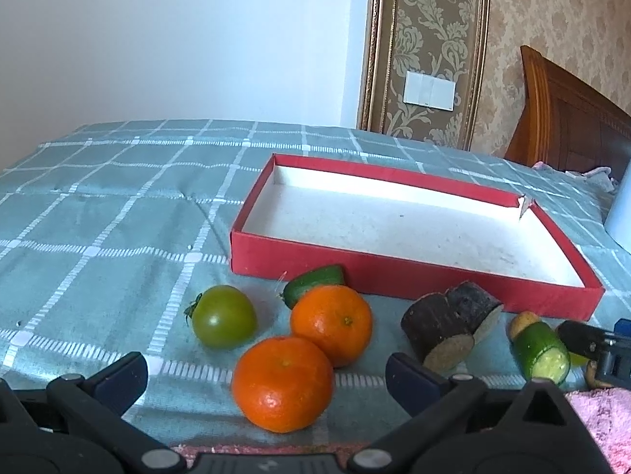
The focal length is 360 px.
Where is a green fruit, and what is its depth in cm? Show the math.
Position in the image: (221, 315)
Endpoints: (205, 291), (240, 344)
Span in pixels = sqrt((240 - 205)^2 + (344 - 291)^2) = 64 px
Real span ≈ 3.3 cm
Distance = focal length * real span / span in pixels = 360 * 3.3 / 64 = 18.6 cm
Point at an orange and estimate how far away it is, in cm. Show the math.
Position in the image: (283, 379)
Endpoints: (247, 419), (318, 348)
Span in pixels = sqrt((318 - 247)^2 + (419 - 348)^2) = 100 px
Real span ≈ 4.3 cm
Distance = focal length * real span / span in pixels = 360 * 4.3 / 100 = 15.5 cm
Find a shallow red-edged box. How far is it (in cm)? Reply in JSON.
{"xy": [407, 234], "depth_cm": 31.2}
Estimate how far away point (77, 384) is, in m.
0.090
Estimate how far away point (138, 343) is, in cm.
19.2
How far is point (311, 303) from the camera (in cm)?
17.6
